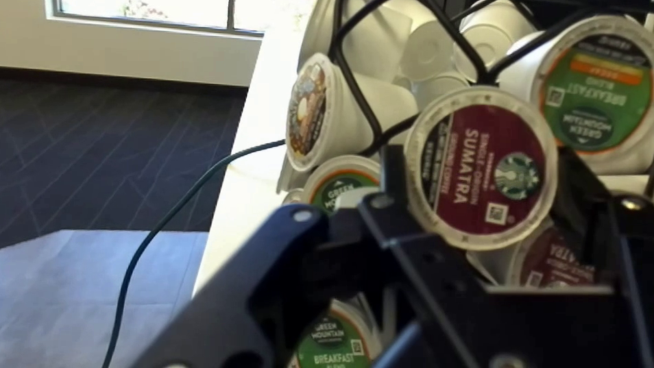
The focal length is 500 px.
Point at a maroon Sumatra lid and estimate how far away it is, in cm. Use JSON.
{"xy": [480, 144], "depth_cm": 15.3}
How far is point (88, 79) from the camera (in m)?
3.770
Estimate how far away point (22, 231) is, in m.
1.956
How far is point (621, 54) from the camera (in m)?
0.184
